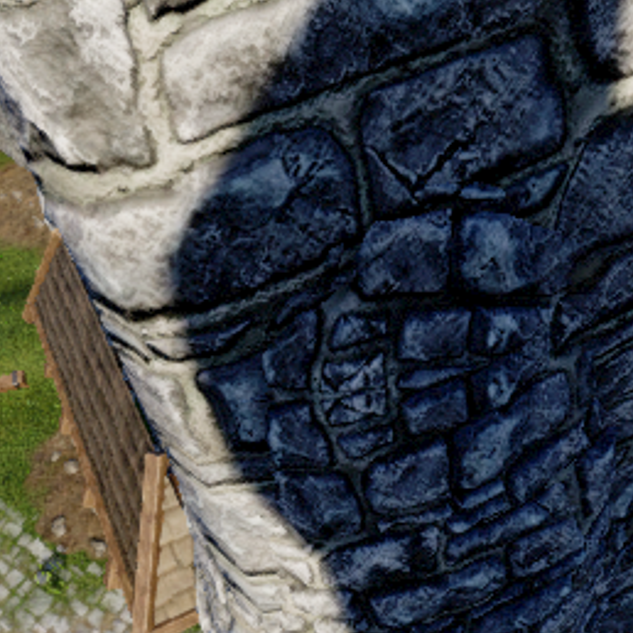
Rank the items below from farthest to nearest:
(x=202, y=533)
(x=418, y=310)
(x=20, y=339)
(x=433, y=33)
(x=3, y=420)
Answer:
(x=20, y=339) → (x=3, y=420) → (x=202, y=533) → (x=418, y=310) → (x=433, y=33)

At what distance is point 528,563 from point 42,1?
3.71m

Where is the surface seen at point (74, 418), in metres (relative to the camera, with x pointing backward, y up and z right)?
(-8.80, -1.20, -2.86)

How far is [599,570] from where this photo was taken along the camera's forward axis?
17.1ft

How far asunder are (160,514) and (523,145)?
467 centimetres

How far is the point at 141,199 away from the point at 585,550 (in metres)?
3.50

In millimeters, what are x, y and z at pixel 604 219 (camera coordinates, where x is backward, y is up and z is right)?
(-3572, 373, 1145)

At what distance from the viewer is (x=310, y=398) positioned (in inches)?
129

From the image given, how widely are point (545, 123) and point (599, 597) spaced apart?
3867mm

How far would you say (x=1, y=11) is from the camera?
7.05 ft

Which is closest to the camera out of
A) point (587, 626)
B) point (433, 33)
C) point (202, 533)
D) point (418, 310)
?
point (433, 33)

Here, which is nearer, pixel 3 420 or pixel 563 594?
pixel 563 594

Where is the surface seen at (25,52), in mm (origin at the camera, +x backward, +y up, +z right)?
(-2227, 748, -842)

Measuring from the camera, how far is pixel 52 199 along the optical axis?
2.73 meters

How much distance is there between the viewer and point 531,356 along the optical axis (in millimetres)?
3685

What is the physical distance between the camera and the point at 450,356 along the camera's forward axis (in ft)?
11.2

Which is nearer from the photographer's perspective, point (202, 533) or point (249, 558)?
point (249, 558)

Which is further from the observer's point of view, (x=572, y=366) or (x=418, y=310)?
(x=572, y=366)

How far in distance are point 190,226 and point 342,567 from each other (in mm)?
2112

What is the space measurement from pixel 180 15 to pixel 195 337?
1.16m

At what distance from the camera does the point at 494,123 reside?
9.91 feet

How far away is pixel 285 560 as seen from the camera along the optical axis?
399 cm

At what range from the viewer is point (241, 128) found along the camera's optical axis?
2556mm
